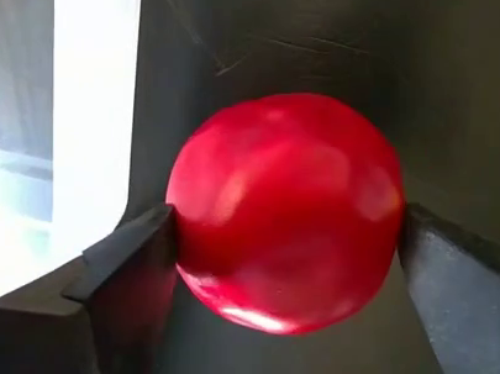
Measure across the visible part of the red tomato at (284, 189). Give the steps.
True span: about 5.9 cm
Opposite edges: (270, 97), (306, 332)
Apparent span = sqrt((306 - 270)^2 + (332 - 97)^2) = 238 px
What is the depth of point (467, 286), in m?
0.07
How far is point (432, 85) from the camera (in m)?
0.13
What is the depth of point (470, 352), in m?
0.07
